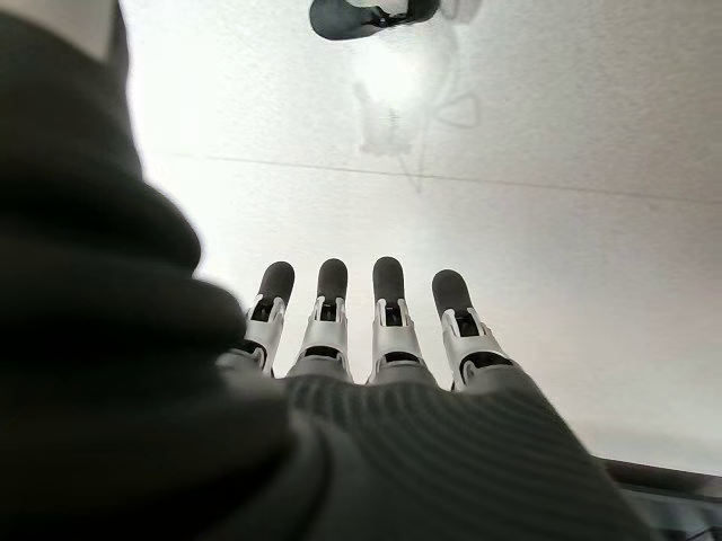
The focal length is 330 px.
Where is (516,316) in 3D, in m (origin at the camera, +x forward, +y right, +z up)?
(0.740, 0.406, -0.094)

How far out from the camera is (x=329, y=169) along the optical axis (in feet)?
2.02

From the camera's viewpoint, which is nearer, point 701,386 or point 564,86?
point 564,86

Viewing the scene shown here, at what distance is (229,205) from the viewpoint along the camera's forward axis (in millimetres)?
701

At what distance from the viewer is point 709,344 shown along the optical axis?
0.67 m

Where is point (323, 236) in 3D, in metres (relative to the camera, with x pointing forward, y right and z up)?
(0.704, -0.019, 0.079)

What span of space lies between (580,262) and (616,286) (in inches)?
3.83

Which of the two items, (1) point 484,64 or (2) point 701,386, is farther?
(2) point 701,386

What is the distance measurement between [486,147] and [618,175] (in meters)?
0.21

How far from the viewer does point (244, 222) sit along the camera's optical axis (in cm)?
72.0

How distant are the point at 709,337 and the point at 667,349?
0.07 m

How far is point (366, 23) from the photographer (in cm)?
44.3

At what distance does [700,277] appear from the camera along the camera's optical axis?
0.60 meters

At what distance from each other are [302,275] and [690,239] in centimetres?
72.0

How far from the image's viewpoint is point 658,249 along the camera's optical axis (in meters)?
0.59

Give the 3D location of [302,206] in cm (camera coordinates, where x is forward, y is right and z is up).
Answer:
(67.2, -5.9, 13.4)

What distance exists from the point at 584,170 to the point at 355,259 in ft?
1.40

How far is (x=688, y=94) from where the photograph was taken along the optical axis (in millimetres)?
444

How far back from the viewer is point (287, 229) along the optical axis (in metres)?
0.71

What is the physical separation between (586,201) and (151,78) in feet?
2.53
